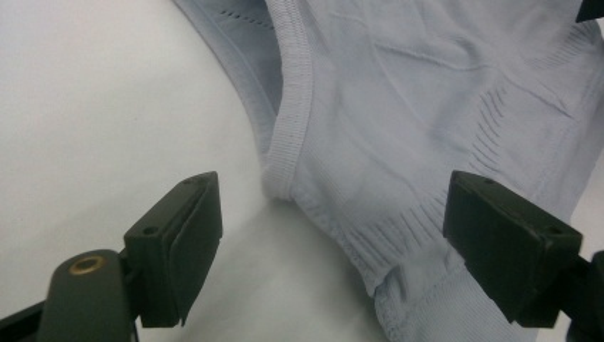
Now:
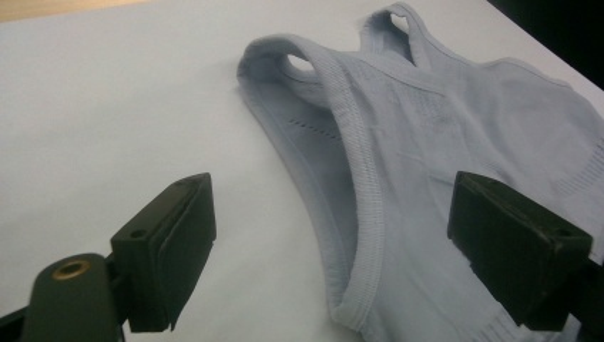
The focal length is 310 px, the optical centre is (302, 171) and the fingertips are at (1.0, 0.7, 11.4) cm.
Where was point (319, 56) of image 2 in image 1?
out of view
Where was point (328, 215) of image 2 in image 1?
[265, 102]
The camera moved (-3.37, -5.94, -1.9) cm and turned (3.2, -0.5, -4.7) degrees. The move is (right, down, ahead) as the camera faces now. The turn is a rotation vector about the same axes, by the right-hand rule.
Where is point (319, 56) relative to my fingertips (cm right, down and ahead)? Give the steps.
In image 1: out of view, so can't triangulate
Estimated depth ~ 16.6 cm
Right of the camera = (x - centre x) * depth / focal length = (319 - 302) * 16.6 / 310 = 0.9 cm
Down from the camera = (y - centre y) * depth / focal length = (56 - 171) * 16.6 / 310 = -6.2 cm
Offset = (right, down, depth) - fingertips = (0.9, -6.2, 16.6) - (1.0, 0.7, 11.4) = (-0.1, -6.9, 5.2) cm
If I closed now, would that point be between the fingertips? no
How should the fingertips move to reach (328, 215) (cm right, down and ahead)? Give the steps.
In image 1: (265, 102)
Lens distortion: small
With the camera's turn undone = (265, 102) rotated by (-3.2, 0.5, 4.7) degrees = (273, 117)
Parallax in y = 117 - 215 = -98 px
Pixels from centre = 117 - 171 = -54 px
Depth = (focal length * move down - pixels from centre * move ahead) / parallax = (310 * (-5.94) - (-54) * (-1.9)) / (-98) = (-1841.4 - 102.6) / (-98) = -1944 / (-98) = 19.8 cm
Right of the camera = (x - centre x) * depth / focal length = (328 - 302) * 19.8 / 310 = 1.7 cm
Down from the camera = (y - centre y) * depth / focal length = (215 - 171) * 19.8 / 310 = 2.8 cm
Offset = (right, down, depth) - fingertips = (1.7, 2.8, 19.8) - (1.0, 0.7, 11.4) = (0.7, 2.1, 8.4) cm
If I closed now, would that point be between the fingertips? no
